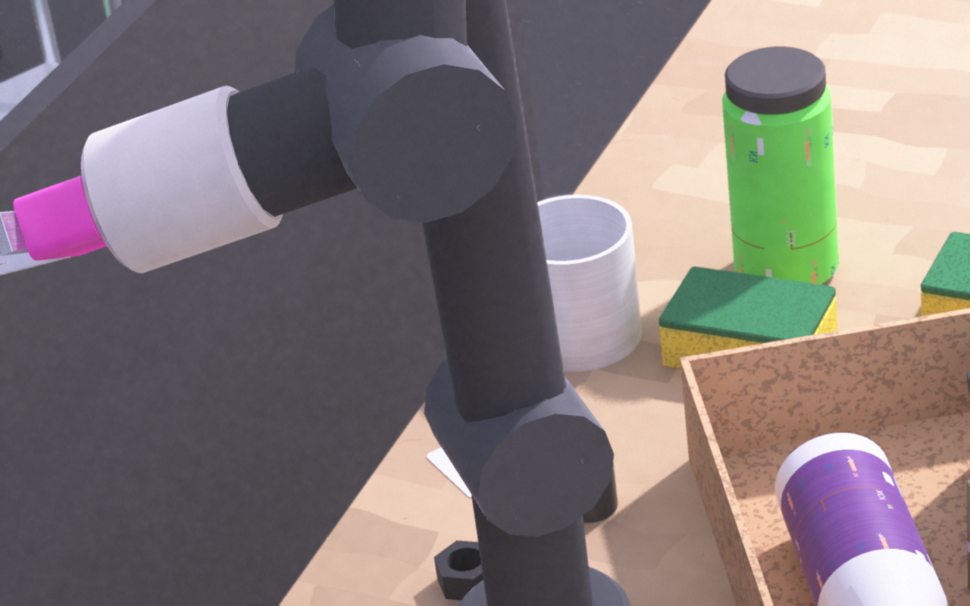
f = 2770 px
> the camera and the sponge @ <740, 313> more than 0.7 meters apart? Return a boolean.
true
> the camera and the nut @ <457, 569> more than 3 meters apart? Return a boolean.
false
> the camera and the mug @ <593, 282> more than 3.6 meters apart? Return a boolean.
false
> the camera and the jar @ <780, 165> more than 1 meter apart? Return a boolean.
true
> the camera and the surface at <527, 578> more than 0.6 meters apart? Return a boolean.
true
> the camera and the surface at <698, 408> more than 0.8 meters apart? Return a boolean.
true
> Let me know how far beyond the surface at <340, 34> the surface at <920, 207> sits along the viewing direction.
0.66 meters
> If I'm looking through this camera, how far away is the surface at <47, 229>?
1.20 meters
